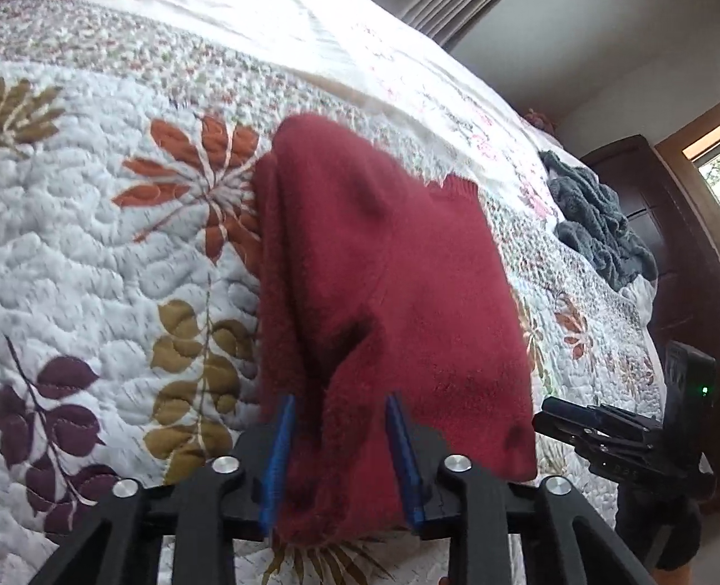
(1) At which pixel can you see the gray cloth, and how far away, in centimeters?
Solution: (x=595, y=217), 90.1 centimetres
